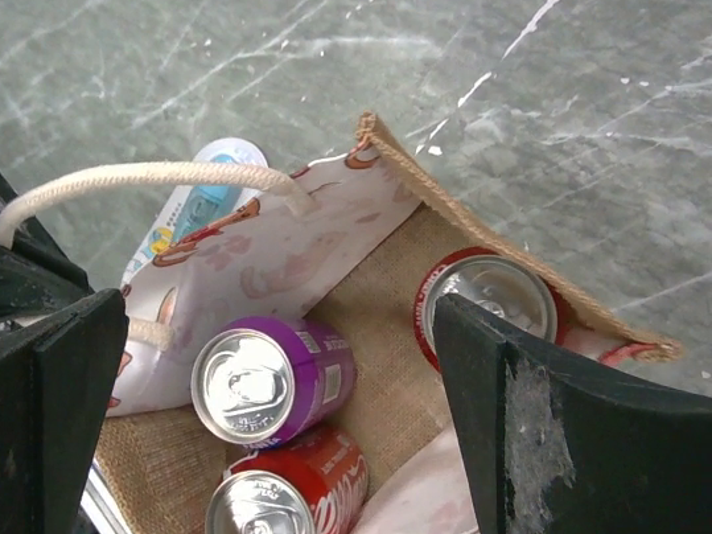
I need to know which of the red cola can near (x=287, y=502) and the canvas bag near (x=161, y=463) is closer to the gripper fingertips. red cola can
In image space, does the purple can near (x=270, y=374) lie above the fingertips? no
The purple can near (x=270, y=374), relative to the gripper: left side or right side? left
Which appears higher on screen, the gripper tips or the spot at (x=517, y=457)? the gripper tips
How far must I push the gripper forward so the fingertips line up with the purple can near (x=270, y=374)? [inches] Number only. 0.9
